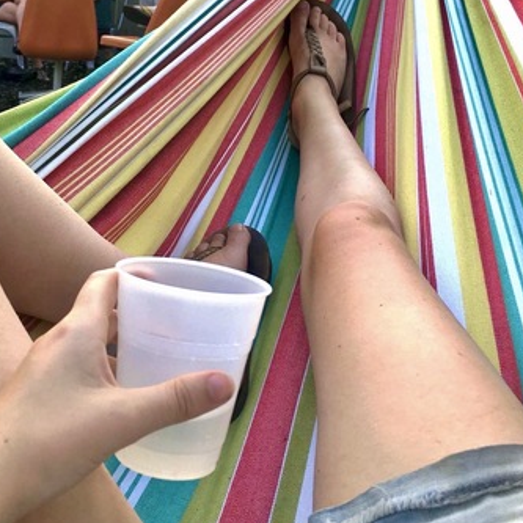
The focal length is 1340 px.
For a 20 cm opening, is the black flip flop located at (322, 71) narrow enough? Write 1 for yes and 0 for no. 1
